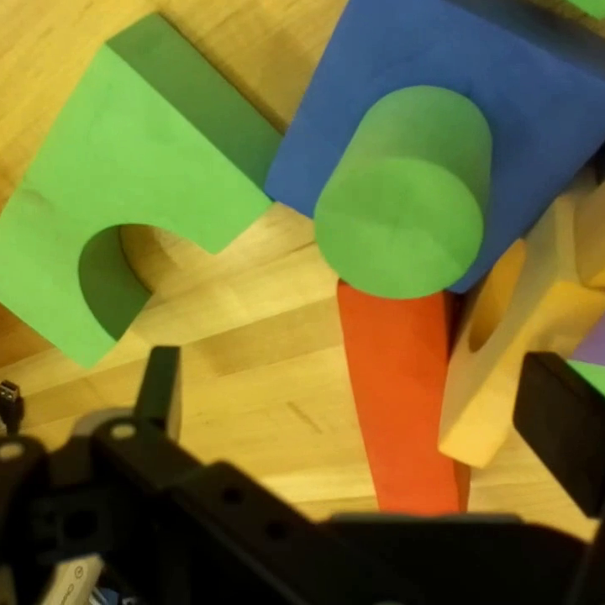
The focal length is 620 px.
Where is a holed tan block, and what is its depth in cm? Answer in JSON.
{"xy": [499, 369], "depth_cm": 16.8}
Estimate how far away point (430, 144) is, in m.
0.14
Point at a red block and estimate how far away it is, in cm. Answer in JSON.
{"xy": [402, 412], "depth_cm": 24.6}
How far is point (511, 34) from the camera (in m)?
0.15
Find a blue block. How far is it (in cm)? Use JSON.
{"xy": [540, 109], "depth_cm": 15.6}
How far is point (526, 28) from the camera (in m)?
0.15
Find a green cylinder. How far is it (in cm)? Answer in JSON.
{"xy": [402, 227], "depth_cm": 14.0}
